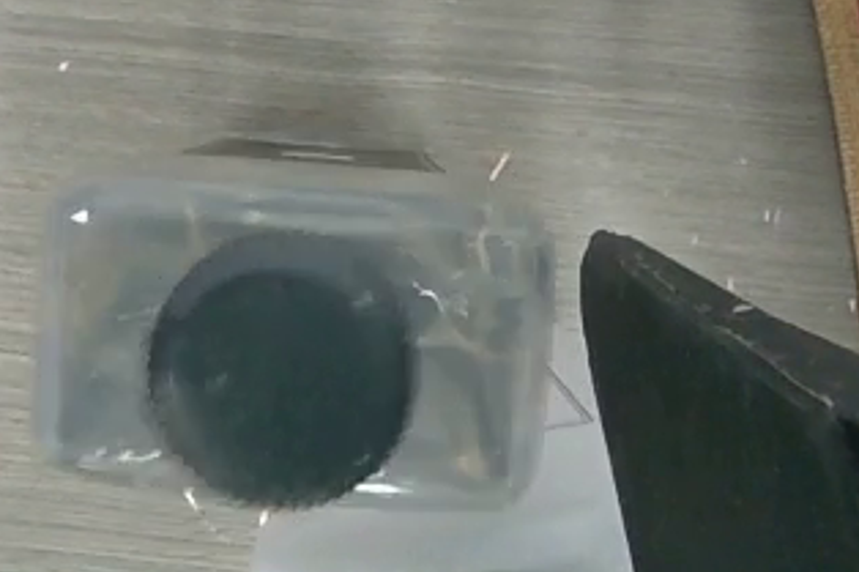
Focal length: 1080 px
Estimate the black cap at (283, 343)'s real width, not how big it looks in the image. 0.03 m
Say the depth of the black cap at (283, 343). 0.13 m
